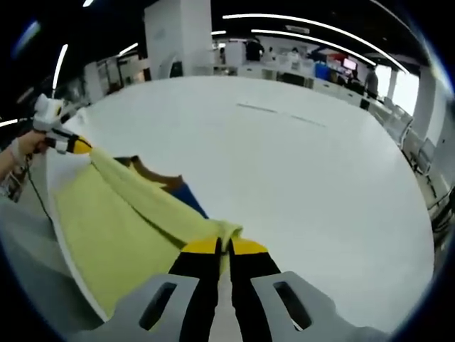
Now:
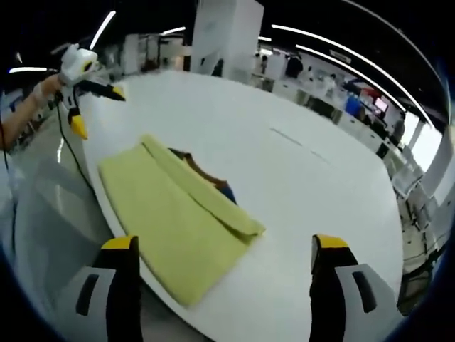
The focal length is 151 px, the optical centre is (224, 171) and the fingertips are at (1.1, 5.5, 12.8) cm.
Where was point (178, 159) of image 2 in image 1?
[122, 166]
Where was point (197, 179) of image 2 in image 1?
[140, 184]
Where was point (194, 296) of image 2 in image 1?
out of view
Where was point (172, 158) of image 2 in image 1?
[115, 168]
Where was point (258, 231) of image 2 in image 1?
[223, 234]
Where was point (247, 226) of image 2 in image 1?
[202, 232]
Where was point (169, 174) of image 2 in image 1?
[112, 186]
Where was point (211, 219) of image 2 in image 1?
[152, 230]
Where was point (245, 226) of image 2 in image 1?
[198, 233]
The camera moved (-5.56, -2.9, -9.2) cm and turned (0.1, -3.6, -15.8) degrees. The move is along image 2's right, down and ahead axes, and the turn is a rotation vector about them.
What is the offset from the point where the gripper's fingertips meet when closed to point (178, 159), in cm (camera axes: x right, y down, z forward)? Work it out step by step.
In image 1: (122, 166)
Lens distortion: too large to triangulate
Depth ~ 32.8 cm
Right of the camera ~ -10.3 cm
Down from the camera ~ -2.7 cm
Offset = (right, down, depth) - fingertips = (-10.3, -2.7, 32.8) - (1.1, 5.5, 12.8) = (-11.4, -8.2, 20.0) cm
Between the fingers? no
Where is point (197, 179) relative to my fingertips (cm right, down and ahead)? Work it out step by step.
In image 1: (140, 184)
Lens distortion: too large to triangulate
Depth ~ 29.6 cm
Right of the camera = (x - centre x) * depth / focal length = (197 - 224) * 29.6 / 151 = -5.3 cm
Down from the camera = (y - centre y) * depth / focal length = (179 - 171) * 29.6 / 151 = 1.6 cm
Offset = (right, down, depth) - fingertips = (-5.3, 1.6, 29.6) - (1.1, 5.5, 12.8) = (-6.4, -3.9, 16.8) cm
Between the fingers? no
